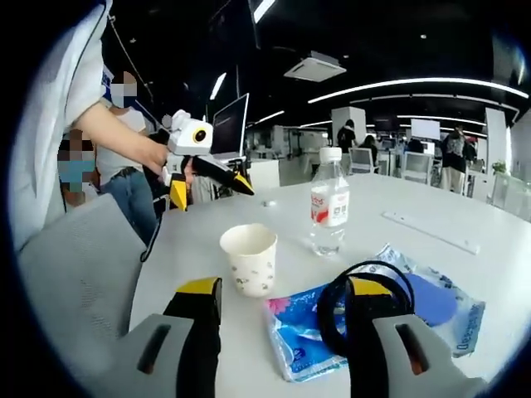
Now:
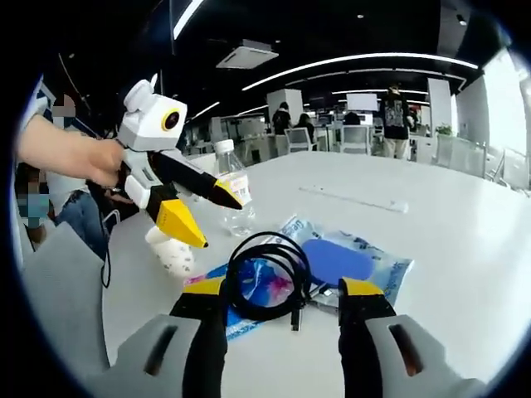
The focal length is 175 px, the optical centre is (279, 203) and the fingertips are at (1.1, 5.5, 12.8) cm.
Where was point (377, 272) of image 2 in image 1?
[459, 312]
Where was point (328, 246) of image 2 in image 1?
[420, 282]
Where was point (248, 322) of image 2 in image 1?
[338, 359]
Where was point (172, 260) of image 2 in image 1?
[251, 276]
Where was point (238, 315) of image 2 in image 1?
[330, 351]
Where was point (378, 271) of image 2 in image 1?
[460, 311]
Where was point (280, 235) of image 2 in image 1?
[391, 267]
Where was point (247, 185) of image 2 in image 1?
[347, 202]
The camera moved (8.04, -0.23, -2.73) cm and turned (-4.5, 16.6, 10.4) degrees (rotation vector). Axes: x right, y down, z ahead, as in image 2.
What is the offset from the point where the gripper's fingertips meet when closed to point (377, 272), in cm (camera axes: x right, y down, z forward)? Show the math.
Match in image 1: (459, 312)
Lens distortion: too large to triangulate
Depth ~ 18.5 cm
Right of the camera ~ 12.4 cm
Down from the camera ~ 8.8 cm
Offset = (right, down, depth) - fingertips = (12.4, 8.8, 18.5) - (1.1, 5.5, 12.8) = (11.3, 3.3, 5.7) cm
Is that point where the fingertips would close? no
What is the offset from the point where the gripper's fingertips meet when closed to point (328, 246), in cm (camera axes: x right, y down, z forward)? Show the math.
Match in image 1: (420, 282)
Lens distortion: too large to triangulate
Depth ~ 24.6 cm
Right of the camera ~ 7.3 cm
Down from the camera ~ 6.4 cm
Offset = (right, down, depth) - fingertips = (7.3, 6.4, 24.6) - (1.1, 5.5, 12.8) = (6.2, 0.9, 11.8) cm
Is that point where the fingertips would close? no
